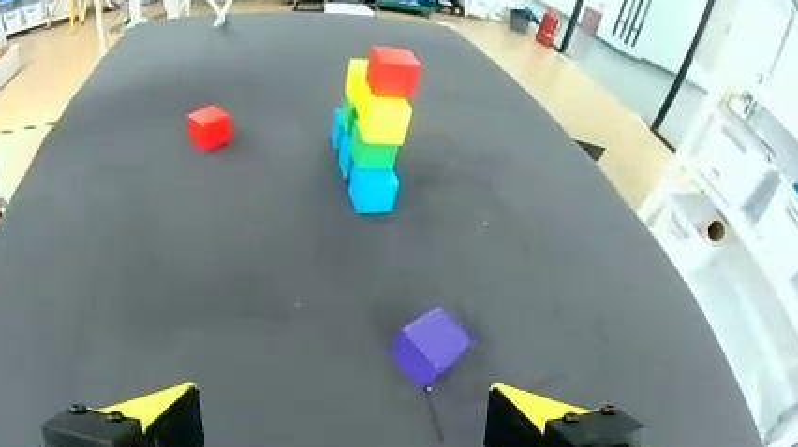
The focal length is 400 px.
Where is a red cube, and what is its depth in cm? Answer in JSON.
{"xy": [394, 70], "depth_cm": 25.4}
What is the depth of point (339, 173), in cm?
34.4
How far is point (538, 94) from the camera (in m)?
2.550
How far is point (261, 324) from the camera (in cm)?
23.6
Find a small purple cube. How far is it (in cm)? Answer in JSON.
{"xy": [431, 341], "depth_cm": 21.1}
